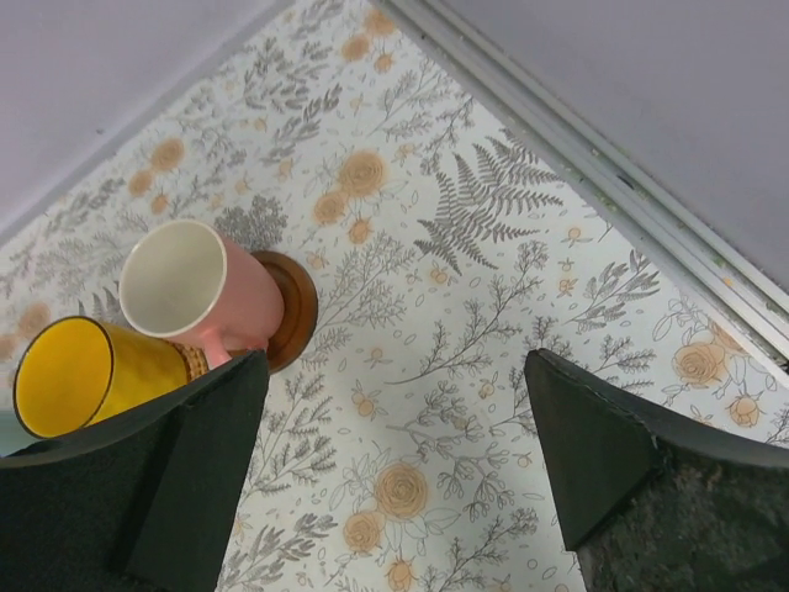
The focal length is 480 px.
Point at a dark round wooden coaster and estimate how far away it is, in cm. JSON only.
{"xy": [291, 338], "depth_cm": 39.1}
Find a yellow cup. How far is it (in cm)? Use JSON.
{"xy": [86, 370], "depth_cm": 39.3}
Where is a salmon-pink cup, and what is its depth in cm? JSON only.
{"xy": [192, 290], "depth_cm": 35.5}
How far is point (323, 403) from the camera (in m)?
0.380
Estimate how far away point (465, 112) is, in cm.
41.9
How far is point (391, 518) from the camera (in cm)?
34.4
